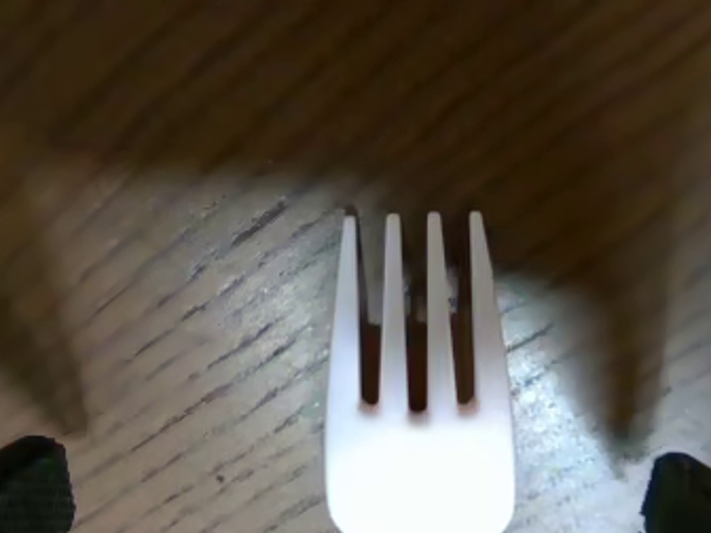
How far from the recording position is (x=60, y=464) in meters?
0.10

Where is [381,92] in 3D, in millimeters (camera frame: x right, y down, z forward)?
(3, -20, 78)

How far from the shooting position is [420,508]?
93 mm

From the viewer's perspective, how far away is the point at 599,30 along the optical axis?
7.4cm

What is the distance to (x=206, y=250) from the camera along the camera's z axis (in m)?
0.09

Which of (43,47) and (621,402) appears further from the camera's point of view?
(621,402)

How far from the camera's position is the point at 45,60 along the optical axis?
77 millimetres

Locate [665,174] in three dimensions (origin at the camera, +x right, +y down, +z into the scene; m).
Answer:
(0.037, -0.011, 0.082)

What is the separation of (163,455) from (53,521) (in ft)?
0.06

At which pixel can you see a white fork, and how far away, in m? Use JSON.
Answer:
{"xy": [420, 474], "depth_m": 0.090}

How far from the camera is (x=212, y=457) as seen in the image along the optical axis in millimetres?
105

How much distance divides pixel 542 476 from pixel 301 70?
70 millimetres

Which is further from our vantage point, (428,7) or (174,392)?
(174,392)

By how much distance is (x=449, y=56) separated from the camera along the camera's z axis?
76 mm

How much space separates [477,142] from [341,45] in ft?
0.06

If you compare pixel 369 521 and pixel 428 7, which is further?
pixel 369 521

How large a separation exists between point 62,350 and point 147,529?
36 millimetres

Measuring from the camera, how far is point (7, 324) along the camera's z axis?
0.10 m
